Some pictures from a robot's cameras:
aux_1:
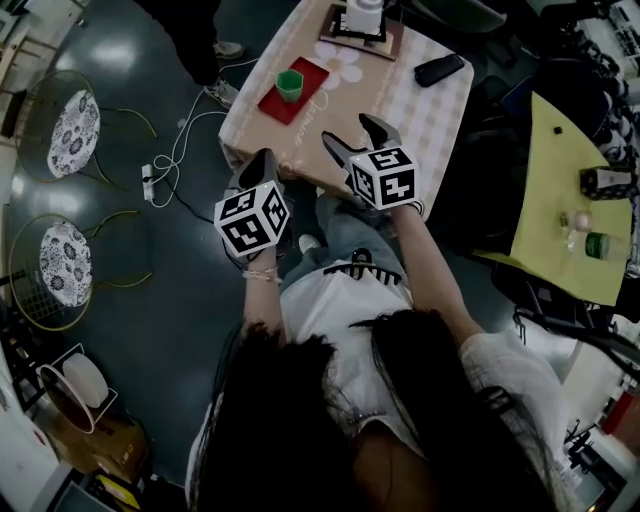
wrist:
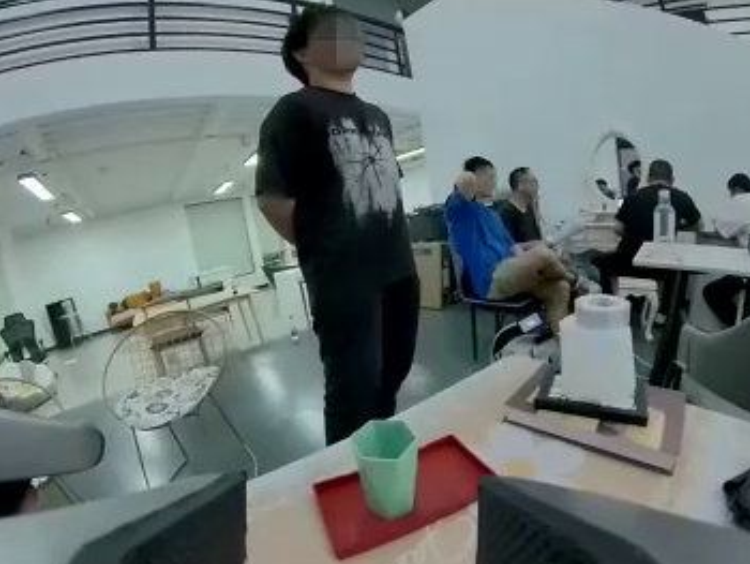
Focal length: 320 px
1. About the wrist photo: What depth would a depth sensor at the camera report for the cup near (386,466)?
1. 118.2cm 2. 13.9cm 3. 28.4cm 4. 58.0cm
3
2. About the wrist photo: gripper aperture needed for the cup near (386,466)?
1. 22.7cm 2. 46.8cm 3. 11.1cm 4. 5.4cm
4
